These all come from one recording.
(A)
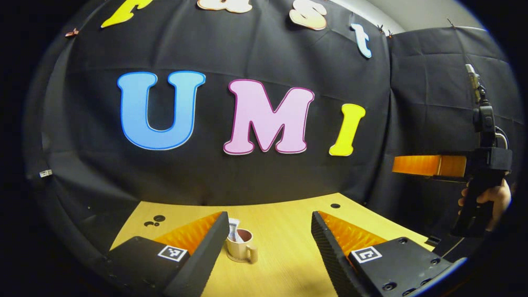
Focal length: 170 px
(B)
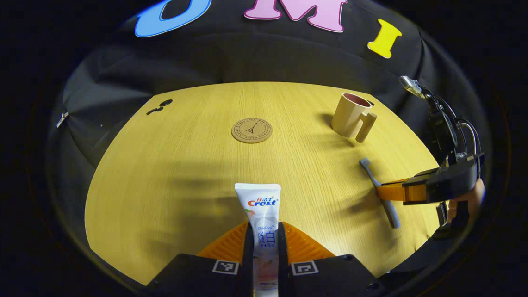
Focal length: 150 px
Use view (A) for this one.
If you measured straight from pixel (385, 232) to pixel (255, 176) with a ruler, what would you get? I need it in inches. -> About 24.2 inches.
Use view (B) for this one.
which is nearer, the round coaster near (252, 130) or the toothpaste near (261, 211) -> The toothpaste is in front.
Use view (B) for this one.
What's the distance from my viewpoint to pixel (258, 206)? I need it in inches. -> Around 4.6 inches.
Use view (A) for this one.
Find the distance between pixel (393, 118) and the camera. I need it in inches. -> Estimated at 32.0 inches.
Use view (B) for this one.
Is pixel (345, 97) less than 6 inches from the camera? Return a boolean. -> False
